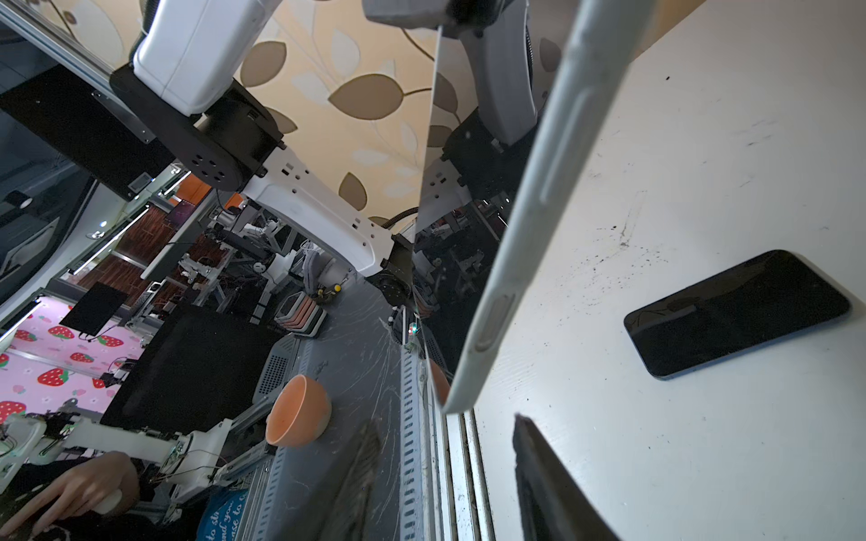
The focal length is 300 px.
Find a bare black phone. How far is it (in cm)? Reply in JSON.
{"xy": [735, 314], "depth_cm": 27.0}
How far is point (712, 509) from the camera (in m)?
0.224
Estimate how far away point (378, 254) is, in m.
0.463
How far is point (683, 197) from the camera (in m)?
0.361
